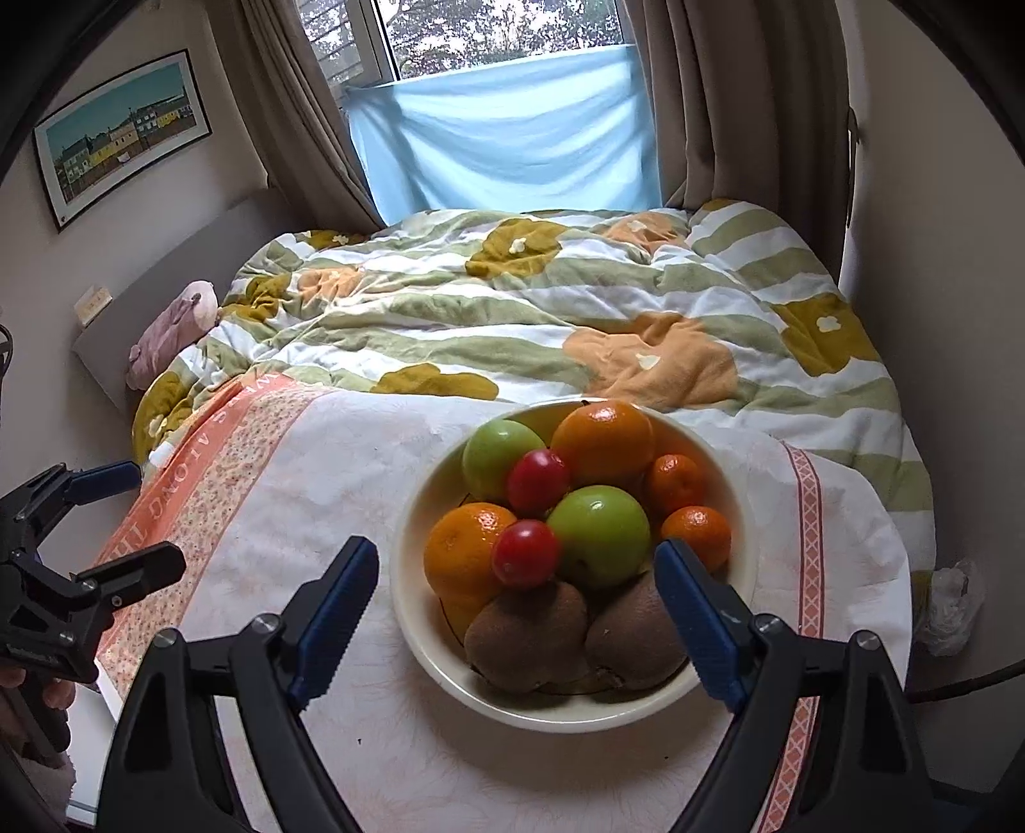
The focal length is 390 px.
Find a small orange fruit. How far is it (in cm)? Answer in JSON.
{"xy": [606, 441], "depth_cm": 20.4}
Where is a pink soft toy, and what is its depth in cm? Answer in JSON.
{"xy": [190, 316], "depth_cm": 82.6}
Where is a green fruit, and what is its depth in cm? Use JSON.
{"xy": [599, 525], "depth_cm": 17.4}
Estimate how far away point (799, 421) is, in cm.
42.8
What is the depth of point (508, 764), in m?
0.150
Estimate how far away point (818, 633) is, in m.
0.152
